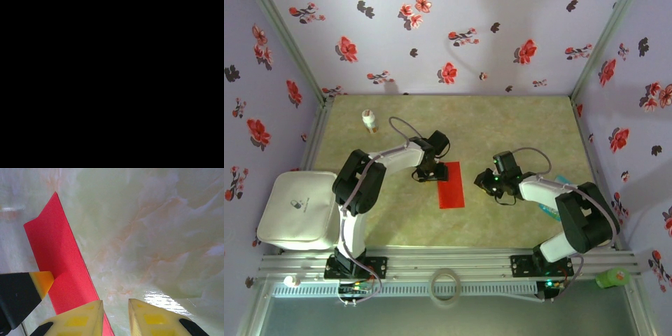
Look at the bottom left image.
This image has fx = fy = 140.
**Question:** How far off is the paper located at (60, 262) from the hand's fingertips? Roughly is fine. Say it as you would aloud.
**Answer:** five inches

